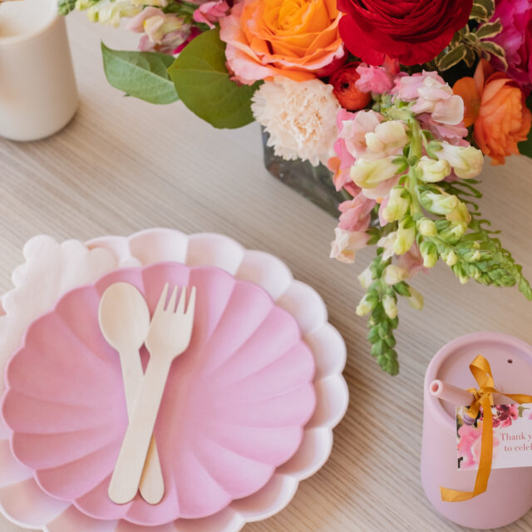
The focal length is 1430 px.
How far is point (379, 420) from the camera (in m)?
1.01
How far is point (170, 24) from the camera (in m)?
0.97
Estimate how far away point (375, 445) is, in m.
0.99
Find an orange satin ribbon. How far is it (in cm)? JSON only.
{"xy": [489, 431], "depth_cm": 85.0}
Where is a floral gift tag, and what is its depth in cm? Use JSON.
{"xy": [529, 435], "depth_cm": 85.0}
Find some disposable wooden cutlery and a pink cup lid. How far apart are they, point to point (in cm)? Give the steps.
Disposable wooden cutlery: at (152, 388), depth ≈ 97.6 cm
Pink cup lid: at (502, 364), depth ≈ 90.2 cm
Offset across the image ≈ 23.0 cm
Depth offset = 97.6 − 90.2 = 7.4 cm
Total distance = √(offset across the image² + depth offset²) = √(23.0² + 7.4²) = 24.2 cm
